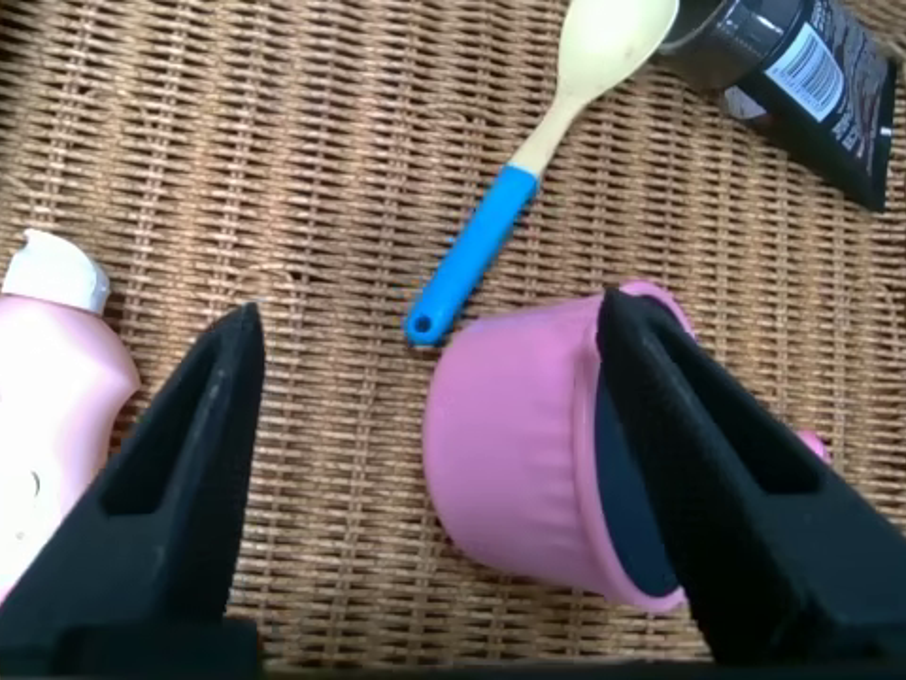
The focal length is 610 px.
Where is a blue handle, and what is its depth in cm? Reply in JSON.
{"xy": [465, 263], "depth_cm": 21.9}
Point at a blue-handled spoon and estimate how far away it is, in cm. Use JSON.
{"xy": [612, 34], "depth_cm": 23.6}
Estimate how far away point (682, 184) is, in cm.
25.8
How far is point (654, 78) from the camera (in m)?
0.260
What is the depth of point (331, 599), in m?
0.208
